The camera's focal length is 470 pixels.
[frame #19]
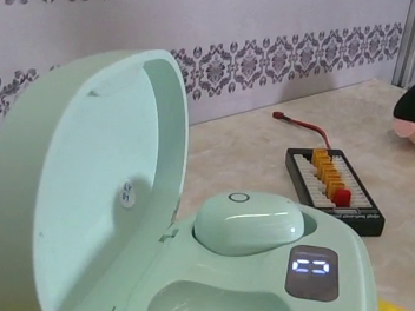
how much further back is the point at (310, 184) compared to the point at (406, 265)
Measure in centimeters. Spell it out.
Eight centimetres
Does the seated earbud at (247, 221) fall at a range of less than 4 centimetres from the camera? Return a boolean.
False
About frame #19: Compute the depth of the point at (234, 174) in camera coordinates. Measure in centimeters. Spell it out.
Fifty-two centimetres
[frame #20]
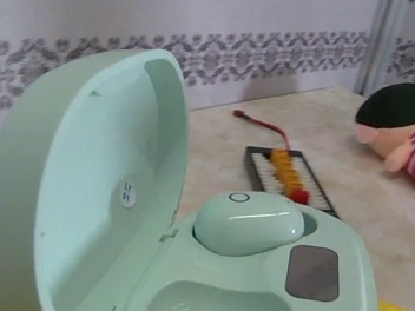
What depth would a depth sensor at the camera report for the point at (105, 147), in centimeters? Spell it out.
Nine centimetres
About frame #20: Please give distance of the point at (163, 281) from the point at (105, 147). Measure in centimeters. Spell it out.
Three centimetres
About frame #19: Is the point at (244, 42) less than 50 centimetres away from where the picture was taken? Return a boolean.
False
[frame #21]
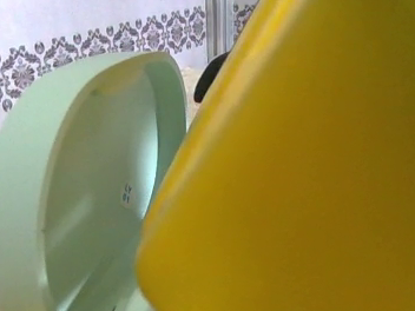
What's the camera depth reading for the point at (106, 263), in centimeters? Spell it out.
Eight centimetres
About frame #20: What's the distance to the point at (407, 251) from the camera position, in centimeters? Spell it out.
Forty-one centimetres
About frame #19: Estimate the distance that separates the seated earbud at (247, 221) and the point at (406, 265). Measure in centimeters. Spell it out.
Thirty-six centimetres
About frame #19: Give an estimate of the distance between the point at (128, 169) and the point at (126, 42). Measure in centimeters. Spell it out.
Forty-six centimetres
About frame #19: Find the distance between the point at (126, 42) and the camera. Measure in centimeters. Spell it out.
Fifty-two centimetres
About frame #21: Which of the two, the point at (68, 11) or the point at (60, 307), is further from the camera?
The point at (68, 11)
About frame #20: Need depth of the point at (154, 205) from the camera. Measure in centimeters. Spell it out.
Ten centimetres
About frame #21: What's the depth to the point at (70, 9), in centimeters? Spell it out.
Sixty-one centimetres
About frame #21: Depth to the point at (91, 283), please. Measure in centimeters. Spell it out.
Eight centimetres
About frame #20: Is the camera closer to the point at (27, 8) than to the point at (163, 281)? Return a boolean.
False
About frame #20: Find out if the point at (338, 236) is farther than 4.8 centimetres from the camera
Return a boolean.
True
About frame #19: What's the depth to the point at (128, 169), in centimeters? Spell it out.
Nine centimetres
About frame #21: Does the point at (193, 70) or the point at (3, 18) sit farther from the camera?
The point at (193, 70)
